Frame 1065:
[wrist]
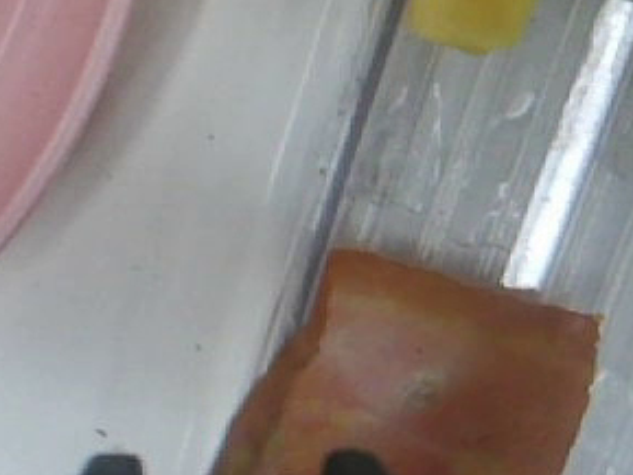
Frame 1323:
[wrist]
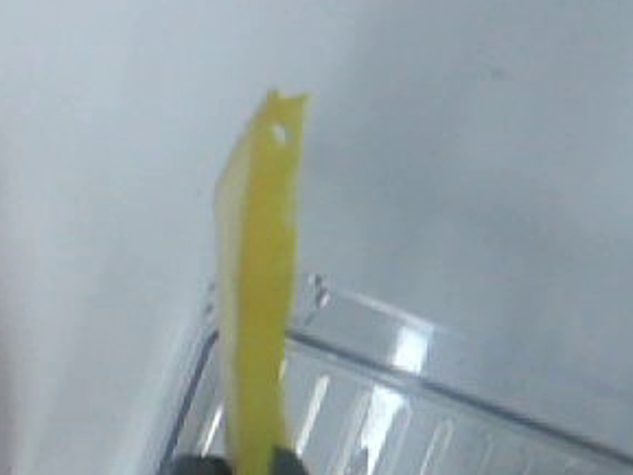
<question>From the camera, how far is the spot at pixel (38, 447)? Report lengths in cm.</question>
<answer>24.5 centimetres.</answer>
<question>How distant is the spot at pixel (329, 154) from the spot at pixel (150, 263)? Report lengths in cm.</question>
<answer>4.9 centimetres.</answer>
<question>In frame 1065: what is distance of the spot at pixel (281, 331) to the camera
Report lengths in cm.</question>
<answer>19.1 centimetres.</answer>
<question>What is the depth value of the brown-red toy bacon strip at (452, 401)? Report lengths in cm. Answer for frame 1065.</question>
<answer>18.6 centimetres.</answer>
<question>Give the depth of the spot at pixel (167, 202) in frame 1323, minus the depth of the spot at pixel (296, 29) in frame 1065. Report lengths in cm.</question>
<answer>6.9 centimetres.</answer>
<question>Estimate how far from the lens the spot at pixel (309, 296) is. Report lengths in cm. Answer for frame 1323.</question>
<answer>25.8 centimetres.</answer>
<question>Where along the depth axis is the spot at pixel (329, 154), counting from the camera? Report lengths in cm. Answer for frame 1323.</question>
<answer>25.6 centimetres.</answer>
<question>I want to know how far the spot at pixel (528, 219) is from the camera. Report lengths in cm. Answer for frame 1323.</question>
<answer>26.8 centimetres.</answer>
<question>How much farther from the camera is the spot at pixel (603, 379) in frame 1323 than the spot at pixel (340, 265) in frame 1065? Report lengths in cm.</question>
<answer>9.3 centimetres.</answer>
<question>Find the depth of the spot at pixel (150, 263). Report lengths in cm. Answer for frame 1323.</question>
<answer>24.8 centimetres.</answer>
